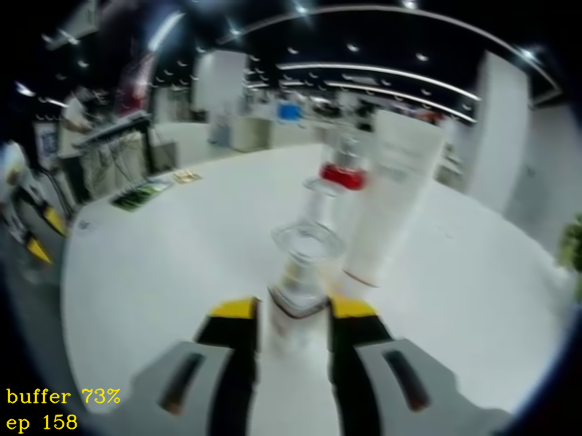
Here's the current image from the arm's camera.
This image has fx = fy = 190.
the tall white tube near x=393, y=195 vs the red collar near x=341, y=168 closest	tall white tube
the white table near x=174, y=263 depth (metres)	0.203
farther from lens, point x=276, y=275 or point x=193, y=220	point x=193, y=220
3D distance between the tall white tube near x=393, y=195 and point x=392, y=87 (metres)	6.210
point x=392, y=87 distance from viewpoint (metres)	4.195
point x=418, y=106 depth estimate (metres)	4.102
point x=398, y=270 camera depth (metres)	0.230
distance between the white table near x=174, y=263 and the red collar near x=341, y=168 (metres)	0.219
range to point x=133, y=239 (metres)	0.223
